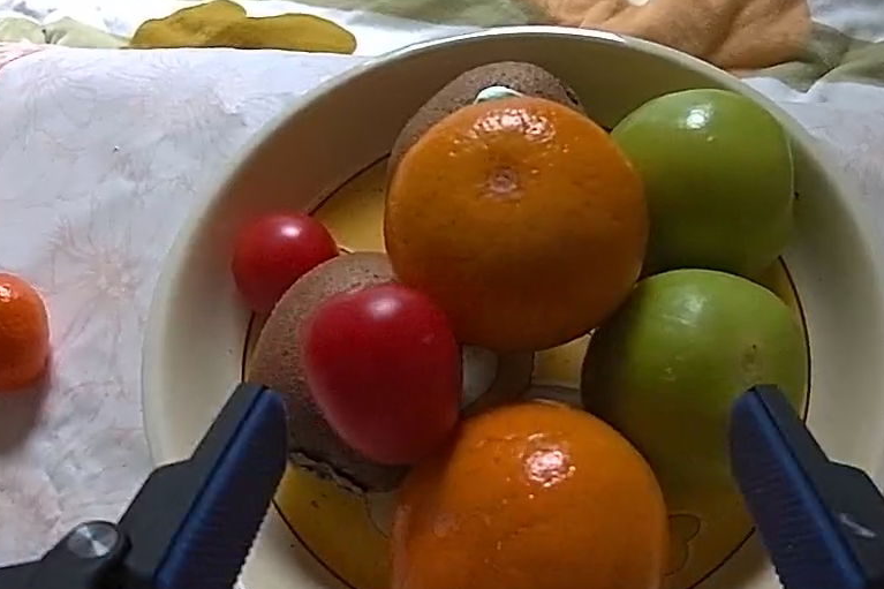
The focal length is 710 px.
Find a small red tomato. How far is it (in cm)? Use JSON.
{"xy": [384, 363], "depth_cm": 12.5}
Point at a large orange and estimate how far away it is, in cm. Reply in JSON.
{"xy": [531, 535], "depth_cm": 11.2}
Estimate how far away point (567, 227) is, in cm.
13.8
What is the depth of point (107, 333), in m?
0.208
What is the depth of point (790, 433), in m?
0.088
